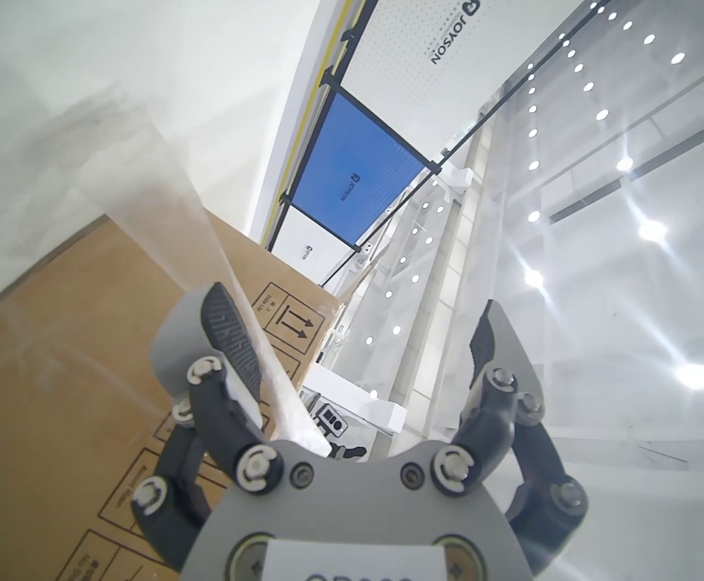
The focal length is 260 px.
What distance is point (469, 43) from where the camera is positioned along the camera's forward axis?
1.53m

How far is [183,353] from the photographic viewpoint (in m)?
0.08

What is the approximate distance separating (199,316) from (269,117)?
0.27 meters

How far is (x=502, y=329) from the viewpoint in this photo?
10.2 cm

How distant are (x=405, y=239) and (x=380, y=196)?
5318 mm

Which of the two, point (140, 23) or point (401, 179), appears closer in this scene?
point (140, 23)

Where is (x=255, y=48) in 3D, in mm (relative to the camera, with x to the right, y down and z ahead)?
(-75, -175, 179)

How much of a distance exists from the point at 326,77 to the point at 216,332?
2536 millimetres

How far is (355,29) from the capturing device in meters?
1.69

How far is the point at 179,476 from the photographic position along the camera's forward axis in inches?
2.68

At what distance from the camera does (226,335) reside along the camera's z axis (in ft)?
0.30

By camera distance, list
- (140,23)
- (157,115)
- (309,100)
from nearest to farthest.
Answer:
(140,23) → (157,115) → (309,100)

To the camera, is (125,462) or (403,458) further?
(125,462)

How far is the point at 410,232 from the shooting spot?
783.6 cm

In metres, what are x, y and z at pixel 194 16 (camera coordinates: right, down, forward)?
(-0.085, -0.140, 0.122)

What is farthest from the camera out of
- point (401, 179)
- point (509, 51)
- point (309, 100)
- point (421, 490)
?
point (401, 179)

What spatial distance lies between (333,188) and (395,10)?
5.018 feet

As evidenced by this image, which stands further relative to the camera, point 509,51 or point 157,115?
point 509,51

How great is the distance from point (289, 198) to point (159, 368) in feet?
11.18

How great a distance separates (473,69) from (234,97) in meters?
2.11

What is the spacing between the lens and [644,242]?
3872mm

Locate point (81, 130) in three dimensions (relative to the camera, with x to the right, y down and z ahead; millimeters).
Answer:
(-128, -74, 110)

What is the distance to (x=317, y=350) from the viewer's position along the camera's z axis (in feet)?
0.61
